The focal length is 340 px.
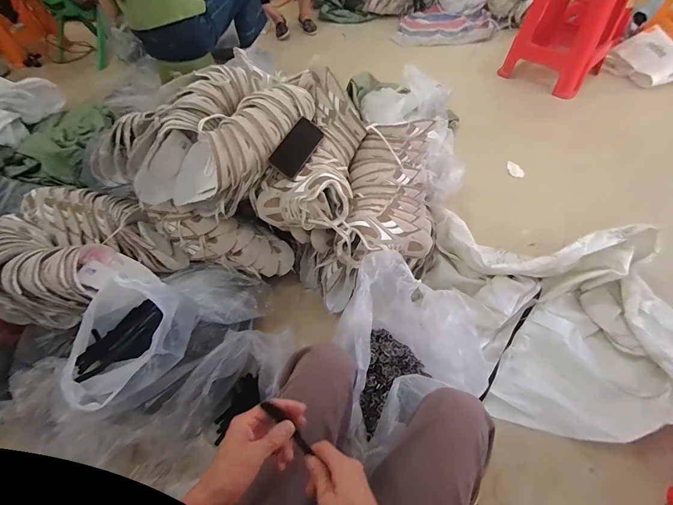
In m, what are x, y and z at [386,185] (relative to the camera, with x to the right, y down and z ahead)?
(0.129, -0.174, 0.884)

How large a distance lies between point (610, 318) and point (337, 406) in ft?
3.04

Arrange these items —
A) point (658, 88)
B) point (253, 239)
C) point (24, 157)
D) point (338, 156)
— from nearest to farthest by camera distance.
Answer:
point (338, 156)
point (253, 239)
point (24, 157)
point (658, 88)

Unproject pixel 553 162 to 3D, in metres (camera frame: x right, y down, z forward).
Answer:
(0.953, -0.397, 1.492)

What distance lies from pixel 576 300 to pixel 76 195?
59.90 inches

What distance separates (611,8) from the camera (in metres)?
1.45

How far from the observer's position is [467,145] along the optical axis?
1.52m

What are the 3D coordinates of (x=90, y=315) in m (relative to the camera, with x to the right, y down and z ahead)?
(-0.498, 0.127, 0.689)

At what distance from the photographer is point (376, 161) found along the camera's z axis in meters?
0.91

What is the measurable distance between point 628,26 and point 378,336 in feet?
8.06

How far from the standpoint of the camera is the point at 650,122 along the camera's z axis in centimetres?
155.8

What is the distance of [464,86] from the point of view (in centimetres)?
191.2

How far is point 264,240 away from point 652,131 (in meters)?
1.78

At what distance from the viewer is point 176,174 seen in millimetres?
903

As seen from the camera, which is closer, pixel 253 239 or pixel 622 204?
pixel 253 239

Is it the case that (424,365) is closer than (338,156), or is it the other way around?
(424,365)

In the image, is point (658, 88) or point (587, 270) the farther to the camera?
point (658, 88)

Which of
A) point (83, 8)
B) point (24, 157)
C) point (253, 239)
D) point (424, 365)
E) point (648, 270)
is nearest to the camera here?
point (424, 365)

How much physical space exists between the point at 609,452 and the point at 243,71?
52.56 inches

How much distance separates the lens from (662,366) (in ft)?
2.81

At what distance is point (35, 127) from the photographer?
1608mm

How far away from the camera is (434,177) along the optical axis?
1156 millimetres

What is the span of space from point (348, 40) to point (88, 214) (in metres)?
1.90
